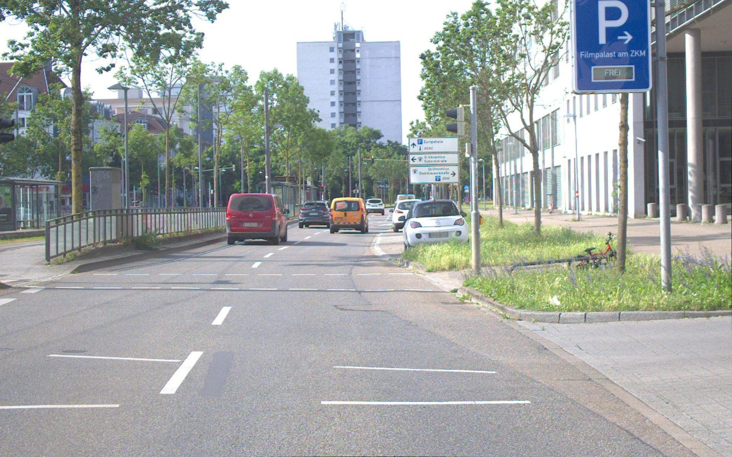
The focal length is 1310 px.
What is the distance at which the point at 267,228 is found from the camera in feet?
151

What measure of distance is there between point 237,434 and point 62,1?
3033 cm

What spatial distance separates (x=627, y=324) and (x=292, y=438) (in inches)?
329

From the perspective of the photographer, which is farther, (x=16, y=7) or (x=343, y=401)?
(x=16, y=7)

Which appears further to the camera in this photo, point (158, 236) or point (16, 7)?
point (158, 236)

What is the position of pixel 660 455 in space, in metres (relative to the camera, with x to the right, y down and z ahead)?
(1.81, 1.41, 7.97)

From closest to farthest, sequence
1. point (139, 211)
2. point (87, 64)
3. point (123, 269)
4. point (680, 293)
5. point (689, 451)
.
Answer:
point (689, 451) → point (680, 293) → point (123, 269) → point (87, 64) → point (139, 211)

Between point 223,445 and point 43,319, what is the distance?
9559 millimetres

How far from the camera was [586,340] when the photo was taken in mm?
14688

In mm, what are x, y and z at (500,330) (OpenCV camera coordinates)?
(1672, 1297, 15969)

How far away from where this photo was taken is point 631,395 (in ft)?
34.6

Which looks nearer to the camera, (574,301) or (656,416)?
(656,416)

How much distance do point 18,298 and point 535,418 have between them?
1320 centimetres

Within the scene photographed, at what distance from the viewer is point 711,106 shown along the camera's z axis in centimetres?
4832

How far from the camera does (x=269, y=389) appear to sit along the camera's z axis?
35.5ft

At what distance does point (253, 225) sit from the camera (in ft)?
152

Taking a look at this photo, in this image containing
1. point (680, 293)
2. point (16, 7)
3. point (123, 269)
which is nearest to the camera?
point (680, 293)

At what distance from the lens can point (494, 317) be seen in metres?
17.7

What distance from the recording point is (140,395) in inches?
407

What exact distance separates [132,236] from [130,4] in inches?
295

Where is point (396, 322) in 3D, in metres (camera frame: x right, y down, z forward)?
(0.43, 1.28, 17.12)

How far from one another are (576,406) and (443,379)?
180 centimetres

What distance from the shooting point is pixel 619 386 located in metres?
11.1
